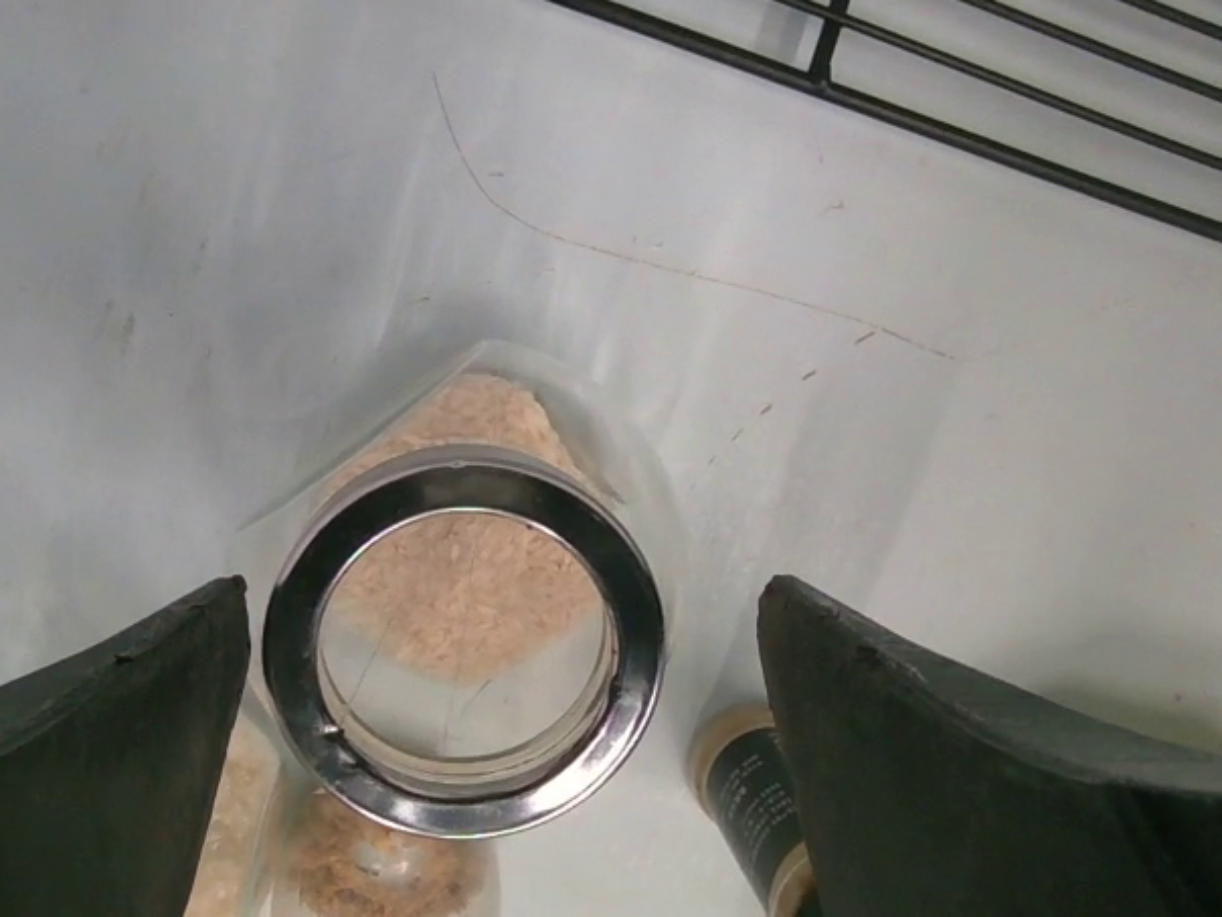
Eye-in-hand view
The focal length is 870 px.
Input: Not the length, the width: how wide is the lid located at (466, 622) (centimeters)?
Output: 6.8 centimeters
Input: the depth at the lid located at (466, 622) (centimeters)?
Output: 24.1 centimeters
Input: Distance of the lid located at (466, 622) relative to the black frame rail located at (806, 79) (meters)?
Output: 0.172 meters
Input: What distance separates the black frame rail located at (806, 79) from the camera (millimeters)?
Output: 231 millimeters
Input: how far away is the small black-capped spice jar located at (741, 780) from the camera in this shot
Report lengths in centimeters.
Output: 23.9 centimeters
